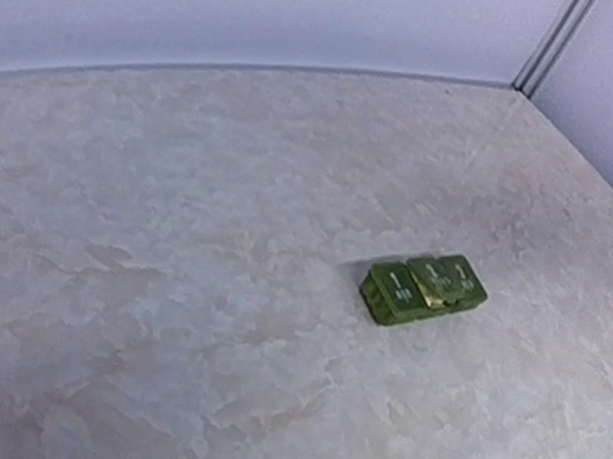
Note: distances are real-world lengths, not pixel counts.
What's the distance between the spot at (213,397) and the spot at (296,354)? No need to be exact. Around 2 inches
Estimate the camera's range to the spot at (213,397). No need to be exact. Around 11 inches
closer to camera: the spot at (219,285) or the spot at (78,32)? The spot at (219,285)
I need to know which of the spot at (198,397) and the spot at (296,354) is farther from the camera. The spot at (296,354)
